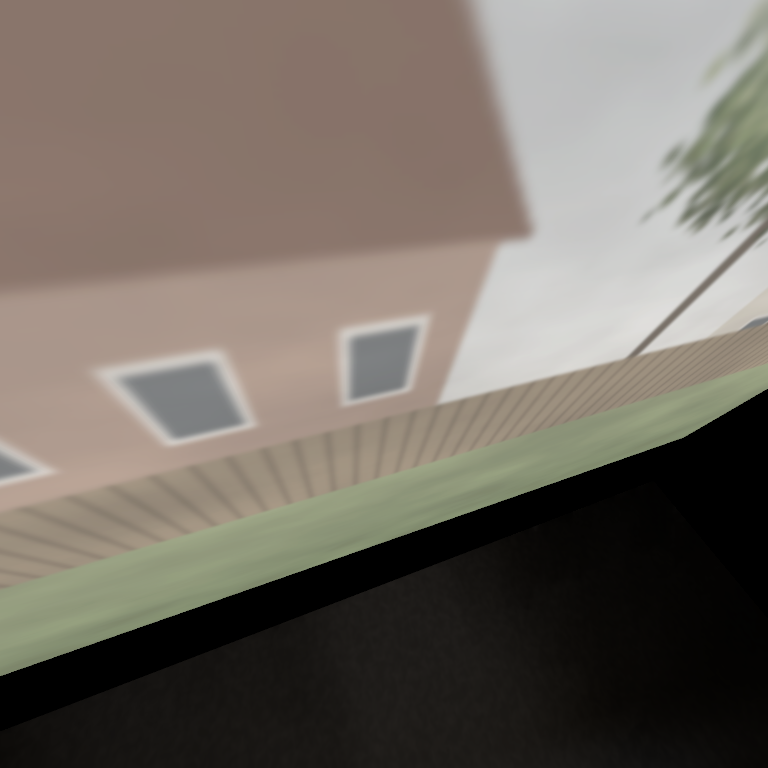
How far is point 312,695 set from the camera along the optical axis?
1.832 m

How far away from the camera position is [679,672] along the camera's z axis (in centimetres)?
203.0

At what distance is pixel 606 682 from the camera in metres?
1.971

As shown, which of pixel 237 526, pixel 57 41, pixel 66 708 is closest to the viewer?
pixel 57 41

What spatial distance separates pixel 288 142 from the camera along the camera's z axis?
354mm

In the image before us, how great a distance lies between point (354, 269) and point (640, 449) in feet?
11.360

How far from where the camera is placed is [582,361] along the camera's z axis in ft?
3.433

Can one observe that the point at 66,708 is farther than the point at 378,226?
Yes

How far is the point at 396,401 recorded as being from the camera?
2.838 ft

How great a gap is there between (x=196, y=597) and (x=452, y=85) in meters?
2.470

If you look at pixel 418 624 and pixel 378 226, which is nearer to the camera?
pixel 378 226

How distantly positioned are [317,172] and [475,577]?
2.557 m

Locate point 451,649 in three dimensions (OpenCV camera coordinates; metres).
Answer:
(0.417, 1.639, 2.006)

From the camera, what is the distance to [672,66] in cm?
42.2

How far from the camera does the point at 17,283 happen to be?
14.80 inches

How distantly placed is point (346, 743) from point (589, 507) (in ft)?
7.405

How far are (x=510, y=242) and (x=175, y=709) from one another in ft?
8.831

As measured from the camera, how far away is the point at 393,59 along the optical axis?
1.079 feet

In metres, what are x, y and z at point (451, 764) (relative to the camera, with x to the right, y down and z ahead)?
(0.357, 2.011, 1.717)

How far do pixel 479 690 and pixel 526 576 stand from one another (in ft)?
2.403

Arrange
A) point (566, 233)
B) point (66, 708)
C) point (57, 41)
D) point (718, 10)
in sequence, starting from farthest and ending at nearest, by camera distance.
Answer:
point (66, 708)
point (566, 233)
point (718, 10)
point (57, 41)

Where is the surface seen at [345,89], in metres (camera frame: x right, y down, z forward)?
(-0.040, -0.304, 0.335)

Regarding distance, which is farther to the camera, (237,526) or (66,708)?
(66,708)
